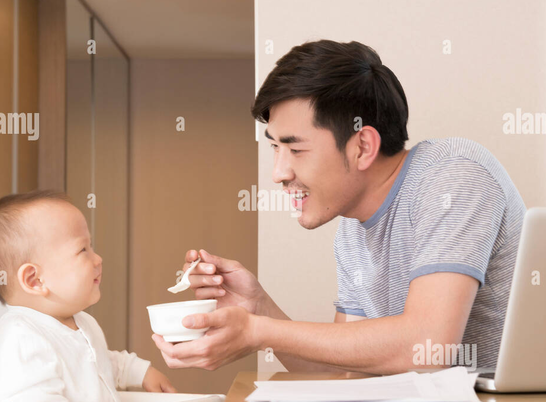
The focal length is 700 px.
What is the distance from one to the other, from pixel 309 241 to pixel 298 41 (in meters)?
0.72

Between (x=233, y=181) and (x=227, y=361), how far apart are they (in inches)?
186

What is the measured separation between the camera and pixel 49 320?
49.5 inches

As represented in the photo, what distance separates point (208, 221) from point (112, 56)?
4.90 ft

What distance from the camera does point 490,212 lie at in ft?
3.92

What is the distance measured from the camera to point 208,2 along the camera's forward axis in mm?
4687

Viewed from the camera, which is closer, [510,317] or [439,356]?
[510,317]

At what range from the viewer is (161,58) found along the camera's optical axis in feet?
19.4

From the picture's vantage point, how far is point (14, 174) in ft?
12.1

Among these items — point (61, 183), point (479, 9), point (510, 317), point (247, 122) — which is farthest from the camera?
point (247, 122)

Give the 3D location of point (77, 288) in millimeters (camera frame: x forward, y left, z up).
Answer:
(1301, 365, -163)

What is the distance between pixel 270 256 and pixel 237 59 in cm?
369

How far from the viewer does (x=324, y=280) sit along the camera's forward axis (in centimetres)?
253

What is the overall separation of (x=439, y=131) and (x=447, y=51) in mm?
289

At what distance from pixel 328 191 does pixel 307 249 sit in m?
1.08

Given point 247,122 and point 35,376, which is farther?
point 247,122

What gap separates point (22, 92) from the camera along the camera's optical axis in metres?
3.82

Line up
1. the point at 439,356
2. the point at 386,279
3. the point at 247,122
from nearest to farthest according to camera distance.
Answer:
the point at 439,356 < the point at 386,279 < the point at 247,122

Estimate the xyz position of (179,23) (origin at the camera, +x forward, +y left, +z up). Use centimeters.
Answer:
(508, 67, 127)

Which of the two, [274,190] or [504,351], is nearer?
[504,351]

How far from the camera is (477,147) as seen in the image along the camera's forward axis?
1318 millimetres

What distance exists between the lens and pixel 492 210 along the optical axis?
1200 millimetres

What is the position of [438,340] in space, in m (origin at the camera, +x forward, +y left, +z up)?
(1.03, -0.25, -0.21)
